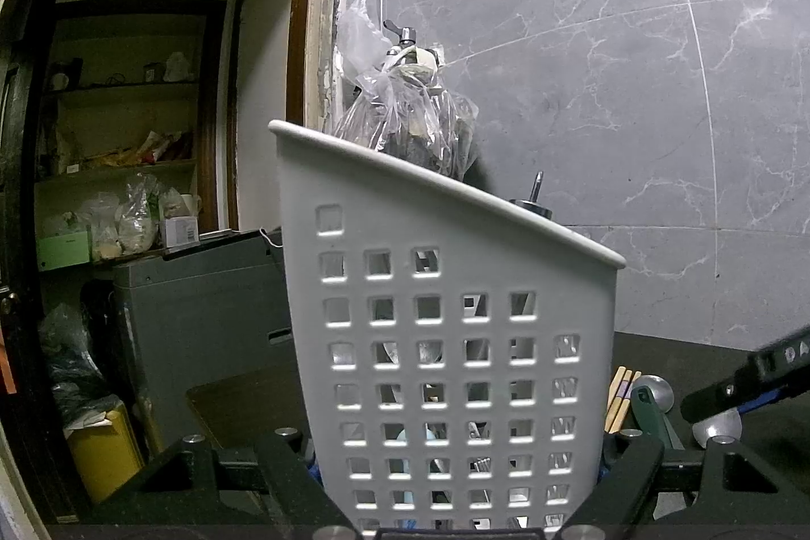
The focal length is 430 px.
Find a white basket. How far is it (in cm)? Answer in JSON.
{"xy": [448, 351], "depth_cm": 9.2}
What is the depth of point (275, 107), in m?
1.218
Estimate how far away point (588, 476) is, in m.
0.101
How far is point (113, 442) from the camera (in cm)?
103.3
